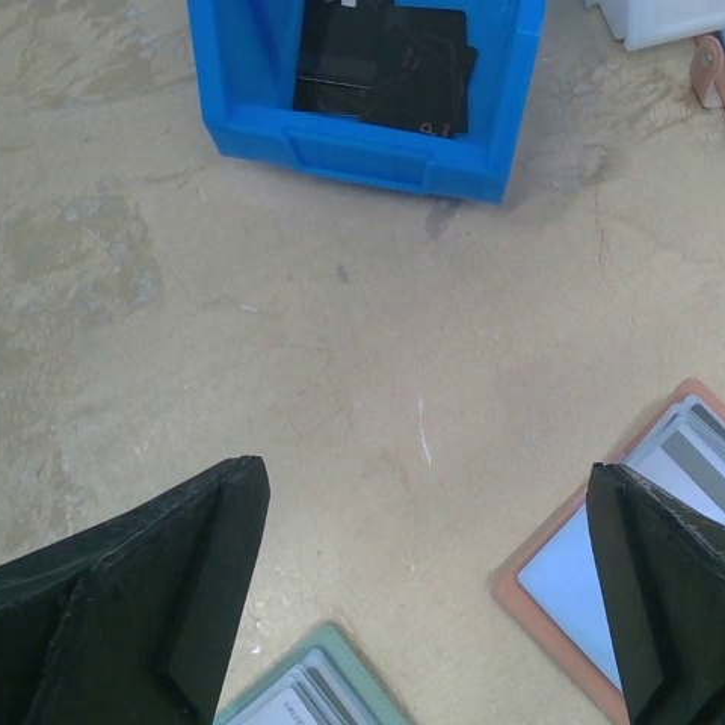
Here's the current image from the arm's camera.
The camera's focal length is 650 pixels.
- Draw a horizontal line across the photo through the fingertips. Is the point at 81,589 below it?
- yes
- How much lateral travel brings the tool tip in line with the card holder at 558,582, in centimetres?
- right 5.6 centimetres
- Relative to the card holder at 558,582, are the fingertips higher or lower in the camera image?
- higher
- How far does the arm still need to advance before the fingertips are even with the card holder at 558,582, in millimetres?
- around 53 millimetres
